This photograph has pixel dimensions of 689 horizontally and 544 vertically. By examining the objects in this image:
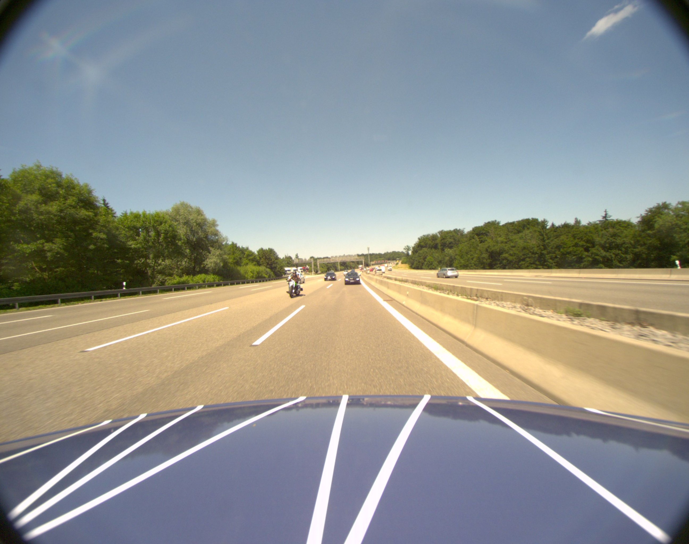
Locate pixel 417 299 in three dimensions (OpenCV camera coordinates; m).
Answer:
(2.55, 0.88, 8.64)

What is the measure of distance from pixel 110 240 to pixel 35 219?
19.0 ft

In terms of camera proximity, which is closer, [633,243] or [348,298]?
[348,298]

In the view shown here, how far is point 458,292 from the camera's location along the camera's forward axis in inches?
361

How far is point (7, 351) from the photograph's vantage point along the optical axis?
5844mm

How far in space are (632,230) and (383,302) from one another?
100196mm

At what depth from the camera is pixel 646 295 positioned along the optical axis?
10.9 m

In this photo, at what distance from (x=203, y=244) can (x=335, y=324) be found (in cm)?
4602

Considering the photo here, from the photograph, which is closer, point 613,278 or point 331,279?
point 613,278

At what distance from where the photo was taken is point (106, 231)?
22.5 metres

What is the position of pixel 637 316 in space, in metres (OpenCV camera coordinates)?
(8.38, 1.20, 6.94)

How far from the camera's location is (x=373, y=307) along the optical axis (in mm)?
10585

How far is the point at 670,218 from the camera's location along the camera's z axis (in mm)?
58023

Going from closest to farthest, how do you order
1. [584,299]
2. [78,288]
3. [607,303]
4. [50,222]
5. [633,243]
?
[607,303], [584,299], [50,222], [78,288], [633,243]

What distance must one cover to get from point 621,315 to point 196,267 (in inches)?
2103

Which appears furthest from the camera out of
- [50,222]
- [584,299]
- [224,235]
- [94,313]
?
[224,235]

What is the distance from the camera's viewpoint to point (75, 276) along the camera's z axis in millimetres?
24138

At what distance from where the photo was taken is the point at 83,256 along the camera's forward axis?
71.9 ft

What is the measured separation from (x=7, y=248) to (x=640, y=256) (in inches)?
4713

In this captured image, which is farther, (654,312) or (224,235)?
(224,235)

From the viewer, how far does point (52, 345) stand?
20.2ft

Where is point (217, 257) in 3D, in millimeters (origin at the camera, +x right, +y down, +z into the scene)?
(-23334, -3083, 43893)

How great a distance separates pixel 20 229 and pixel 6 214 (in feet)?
5.71
